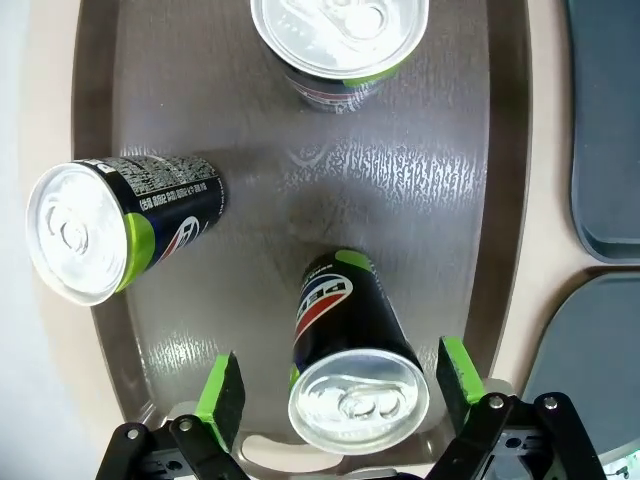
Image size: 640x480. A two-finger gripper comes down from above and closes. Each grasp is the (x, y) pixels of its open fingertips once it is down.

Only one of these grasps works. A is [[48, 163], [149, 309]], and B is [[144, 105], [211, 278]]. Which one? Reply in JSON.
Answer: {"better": "A", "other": "slips"}

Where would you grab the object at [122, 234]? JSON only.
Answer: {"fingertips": [[85, 136], [144, 297]]}

